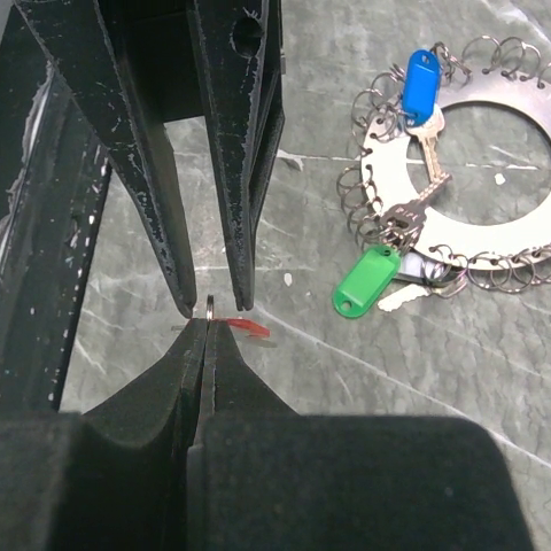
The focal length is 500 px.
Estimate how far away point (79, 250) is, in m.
0.34
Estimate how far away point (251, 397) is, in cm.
8.8
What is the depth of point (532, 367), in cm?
27.1
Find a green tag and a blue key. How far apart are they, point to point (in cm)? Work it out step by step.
Green tag: pixel (357, 293), depth ~ 29.5 cm
Blue key: pixel (421, 86), depth ~ 30.9 cm
Difference in the image plane ~ 13.5 cm
Depth difference = 30.9 - 29.5 = 1.4 cm
Straight-line distance = sqrt(difference in the image plane**2 + depth difference**2) = sqrt(13.5**2 + 1.4**2) = 13.6 cm
